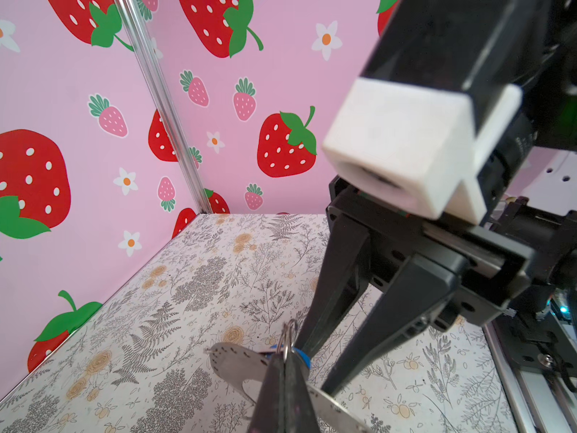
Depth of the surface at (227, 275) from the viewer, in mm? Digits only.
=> 531
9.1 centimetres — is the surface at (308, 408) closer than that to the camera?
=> Yes
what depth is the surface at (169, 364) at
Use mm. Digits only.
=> 377
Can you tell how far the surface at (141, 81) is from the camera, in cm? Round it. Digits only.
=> 66
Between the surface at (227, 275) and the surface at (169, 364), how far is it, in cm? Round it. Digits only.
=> 19
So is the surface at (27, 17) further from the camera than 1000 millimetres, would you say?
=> No
